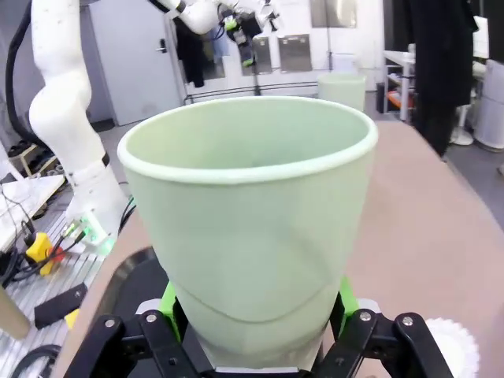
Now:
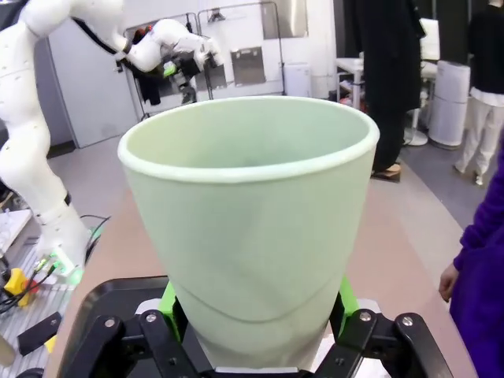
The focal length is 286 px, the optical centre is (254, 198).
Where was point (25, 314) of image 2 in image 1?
[46, 284]
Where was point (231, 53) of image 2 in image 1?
[278, 39]
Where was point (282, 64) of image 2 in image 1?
[329, 54]
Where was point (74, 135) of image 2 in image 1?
[114, 112]
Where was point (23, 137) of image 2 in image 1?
[61, 87]
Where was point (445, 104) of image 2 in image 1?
[492, 104]
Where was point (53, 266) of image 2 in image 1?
[83, 232]
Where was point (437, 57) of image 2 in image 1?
[486, 56]
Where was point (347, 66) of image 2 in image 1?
[396, 58]
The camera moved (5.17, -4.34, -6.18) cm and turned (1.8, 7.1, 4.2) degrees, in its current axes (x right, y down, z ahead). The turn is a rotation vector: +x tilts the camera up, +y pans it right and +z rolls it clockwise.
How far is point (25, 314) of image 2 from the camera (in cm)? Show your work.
Same point in image 1: (46, 284)
Lens distortion: too large to triangulate
Estimated depth ≈ 53.3 cm
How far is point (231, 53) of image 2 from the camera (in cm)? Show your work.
Same point in image 1: (278, 39)
Lens distortion: too large to triangulate
Estimated depth ≈ 347.9 cm
